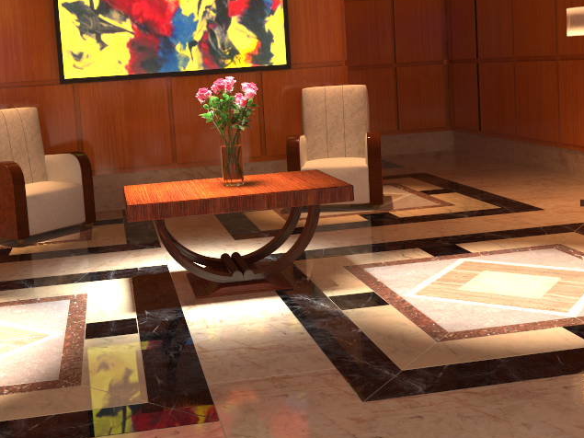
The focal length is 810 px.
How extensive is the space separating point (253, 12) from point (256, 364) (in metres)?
4.34

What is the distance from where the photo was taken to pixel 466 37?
923 centimetres

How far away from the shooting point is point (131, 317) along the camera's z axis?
3.98 metres

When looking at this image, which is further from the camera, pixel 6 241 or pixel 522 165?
pixel 522 165

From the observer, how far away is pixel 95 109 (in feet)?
22.4

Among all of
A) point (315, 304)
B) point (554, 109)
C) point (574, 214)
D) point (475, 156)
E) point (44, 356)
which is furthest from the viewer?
point (475, 156)

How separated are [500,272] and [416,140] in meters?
5.59

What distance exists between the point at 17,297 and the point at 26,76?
285 cm

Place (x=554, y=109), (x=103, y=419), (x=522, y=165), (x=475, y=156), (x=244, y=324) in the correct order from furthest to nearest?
(x=475, y=156)
(x=522, y=165)
(x=554, y=109)
(x=244, y=324)
(x=103, y=419)

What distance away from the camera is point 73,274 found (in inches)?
192

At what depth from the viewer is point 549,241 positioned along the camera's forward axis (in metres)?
5.12

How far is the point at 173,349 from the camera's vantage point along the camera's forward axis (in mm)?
3521

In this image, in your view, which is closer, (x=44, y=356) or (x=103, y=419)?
(x=103, y=419)

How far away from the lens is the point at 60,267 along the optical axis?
508 centimetres

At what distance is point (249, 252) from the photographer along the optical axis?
17.1ft

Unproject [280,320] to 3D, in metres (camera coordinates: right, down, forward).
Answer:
(-0.06, 0.47, 3.84)

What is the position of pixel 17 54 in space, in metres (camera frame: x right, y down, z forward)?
(-2.30, -1.37, 6.61)

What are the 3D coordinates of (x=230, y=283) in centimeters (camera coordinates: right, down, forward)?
(-33, 34, 433)

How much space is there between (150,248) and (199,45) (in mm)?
2205

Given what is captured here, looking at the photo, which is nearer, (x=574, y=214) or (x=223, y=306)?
(x=223, y=306)

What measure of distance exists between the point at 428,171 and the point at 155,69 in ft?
10.0

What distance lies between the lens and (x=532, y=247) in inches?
196

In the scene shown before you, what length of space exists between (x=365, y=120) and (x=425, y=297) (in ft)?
9.57
